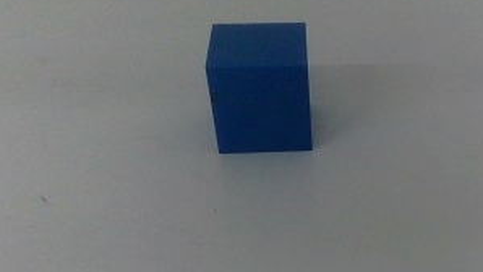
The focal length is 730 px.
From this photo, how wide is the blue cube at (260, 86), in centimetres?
5.0
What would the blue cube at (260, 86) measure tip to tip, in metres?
0.071
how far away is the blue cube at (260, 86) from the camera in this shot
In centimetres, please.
36.9
